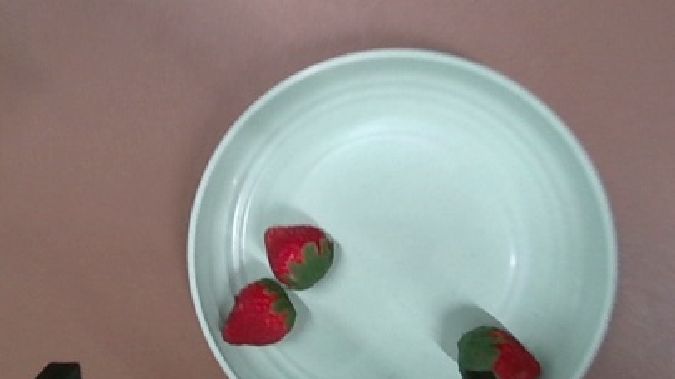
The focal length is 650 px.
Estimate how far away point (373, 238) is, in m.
0.32
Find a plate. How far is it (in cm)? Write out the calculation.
Location: (441, 172)
Edge pixels: (208, 344), (593, 168)
Size in the image = √((593 − 208)² + (344 − 168)²) = 423 px
Physical size ≈ 19.9 cm
Distance from the camera = focal length × physical size / size in the image = 650 × 19.9 / 423 = 30.6 cm
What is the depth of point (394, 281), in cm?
32.3
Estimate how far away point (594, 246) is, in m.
0.29
